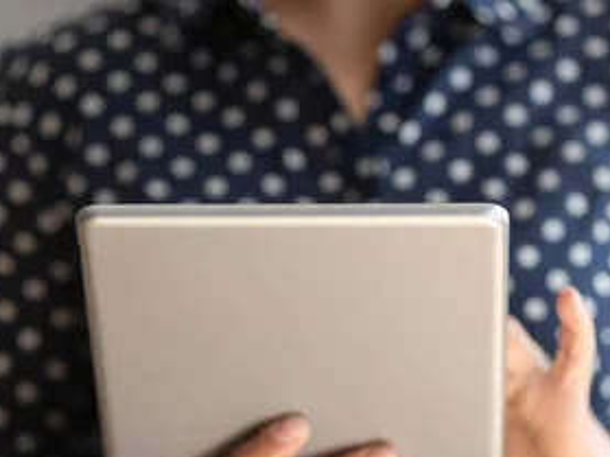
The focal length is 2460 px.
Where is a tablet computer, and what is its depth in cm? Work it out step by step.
Pixel: (300, 335)
Opposite edges: (90, 326), (501, 344)
Span in the image = sqrt((501 - 90)**2 + (344 - 326)**2) = 411 px
Real span ~ 23.1 cm
Distance = focal length * real span / span in the image = 2460 * 23.1 / 411 = 138.3 cm
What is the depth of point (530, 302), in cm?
156.1
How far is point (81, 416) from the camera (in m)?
1.672
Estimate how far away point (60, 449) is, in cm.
167.6
